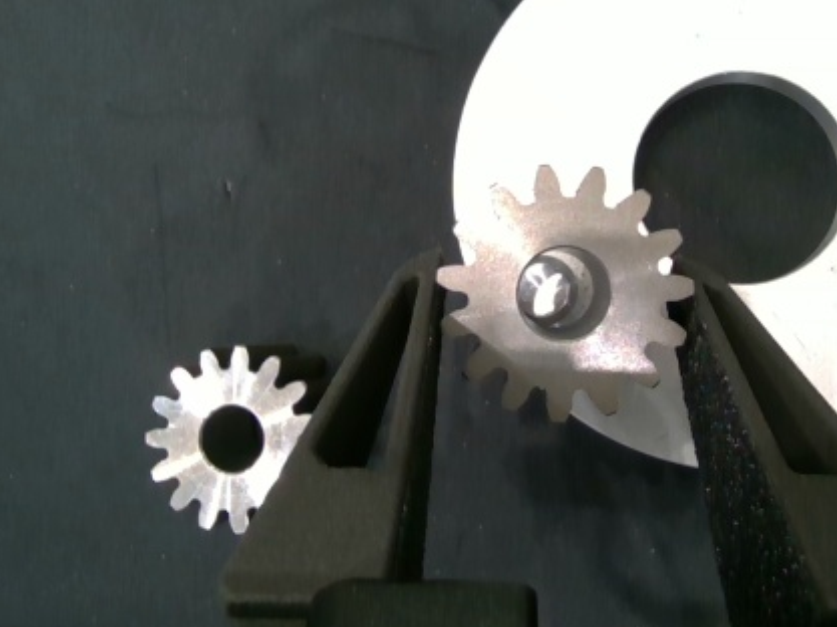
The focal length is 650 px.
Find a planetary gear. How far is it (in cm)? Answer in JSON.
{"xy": [231, 392], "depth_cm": 14.9}
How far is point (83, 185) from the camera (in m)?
0.180
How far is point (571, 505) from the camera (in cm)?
16.4
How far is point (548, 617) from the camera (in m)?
0.163
